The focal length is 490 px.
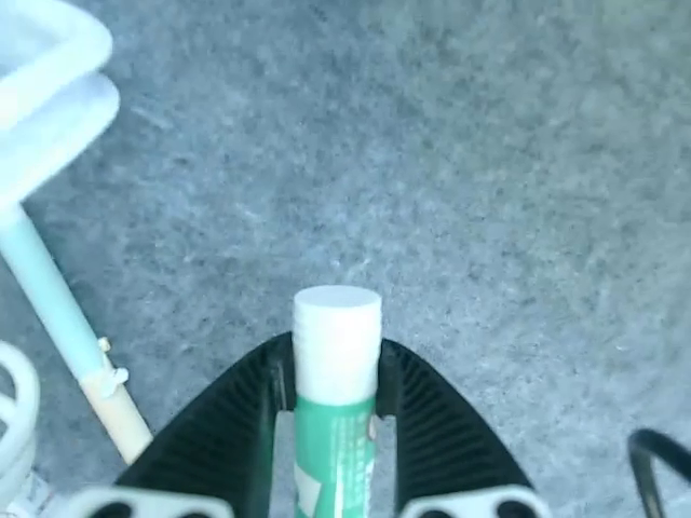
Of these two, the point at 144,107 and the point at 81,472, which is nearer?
the point at 144,107

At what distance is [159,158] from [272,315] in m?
0.067

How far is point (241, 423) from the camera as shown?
0.311 feet

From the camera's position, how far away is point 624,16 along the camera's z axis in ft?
0.499

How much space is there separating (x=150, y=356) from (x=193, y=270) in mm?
39

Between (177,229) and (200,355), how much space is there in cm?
4.9

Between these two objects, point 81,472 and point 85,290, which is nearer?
point 85,290

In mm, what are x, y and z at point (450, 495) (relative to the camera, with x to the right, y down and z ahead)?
(15, 37, 77)

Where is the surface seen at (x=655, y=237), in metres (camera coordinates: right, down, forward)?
(0.106, -0.008, 0.173)

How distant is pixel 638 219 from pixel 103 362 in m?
0.197

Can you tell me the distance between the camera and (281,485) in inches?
8.00

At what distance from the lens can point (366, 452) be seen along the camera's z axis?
0.121m

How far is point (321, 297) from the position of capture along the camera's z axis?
0.406 feet

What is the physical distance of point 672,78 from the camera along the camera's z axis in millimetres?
158

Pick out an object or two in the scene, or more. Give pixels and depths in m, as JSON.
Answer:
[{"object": "grey bench", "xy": [518, 162], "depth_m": 0.165}, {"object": "green-and-white glue stick", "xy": [337, 433], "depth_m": 0.117}]

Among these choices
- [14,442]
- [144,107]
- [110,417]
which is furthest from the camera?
[110,417]

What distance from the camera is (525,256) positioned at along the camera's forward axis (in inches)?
6.88

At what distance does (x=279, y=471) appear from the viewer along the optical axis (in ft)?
0.660
